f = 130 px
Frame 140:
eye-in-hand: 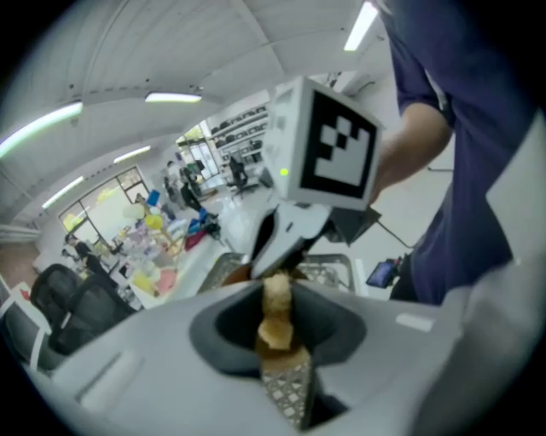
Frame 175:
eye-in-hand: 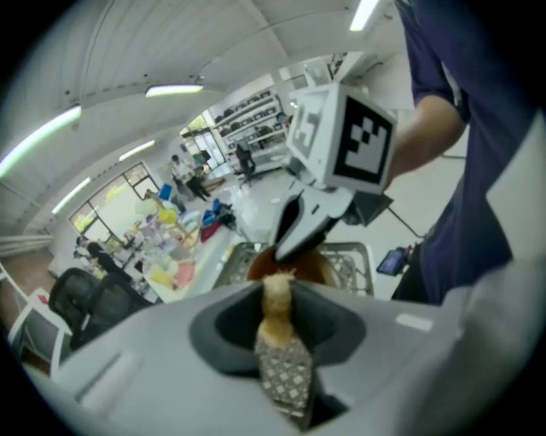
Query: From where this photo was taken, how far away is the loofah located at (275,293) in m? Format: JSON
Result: {"estimate_m": 0.091}
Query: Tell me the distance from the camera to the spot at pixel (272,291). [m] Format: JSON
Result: {"estimate_m": 0.093}
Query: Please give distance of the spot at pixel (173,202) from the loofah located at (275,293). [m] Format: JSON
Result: {"estimate_m": 2.853}
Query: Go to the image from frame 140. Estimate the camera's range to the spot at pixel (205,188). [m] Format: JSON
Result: {"estimate_m": 3.816}
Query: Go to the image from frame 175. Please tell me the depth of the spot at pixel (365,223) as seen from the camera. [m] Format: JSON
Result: {"estimate_m": 0.102}
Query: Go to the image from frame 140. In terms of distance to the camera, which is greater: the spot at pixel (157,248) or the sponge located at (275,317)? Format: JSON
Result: {"estimate": "spot at pixel (157,248)"}
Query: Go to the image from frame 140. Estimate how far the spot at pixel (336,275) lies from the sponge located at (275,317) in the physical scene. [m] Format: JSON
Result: {"estimate_m": 0.417}
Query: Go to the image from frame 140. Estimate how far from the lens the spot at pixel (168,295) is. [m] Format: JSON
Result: {"estimate_m": 0.350}
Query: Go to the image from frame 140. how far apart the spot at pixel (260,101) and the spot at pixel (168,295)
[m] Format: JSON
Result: {"estimate_m": 3.758}
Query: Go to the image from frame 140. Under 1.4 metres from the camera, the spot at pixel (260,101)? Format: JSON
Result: {"estimate": false}
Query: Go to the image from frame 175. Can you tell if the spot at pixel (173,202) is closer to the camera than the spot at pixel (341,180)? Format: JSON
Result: {"estimate": false}
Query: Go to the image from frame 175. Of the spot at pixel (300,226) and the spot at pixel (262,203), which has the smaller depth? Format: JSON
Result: {"estimate": "spot at pixel (300,226)"}
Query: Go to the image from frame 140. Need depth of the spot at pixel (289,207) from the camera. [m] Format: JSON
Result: {"estimate_m": 0.124}
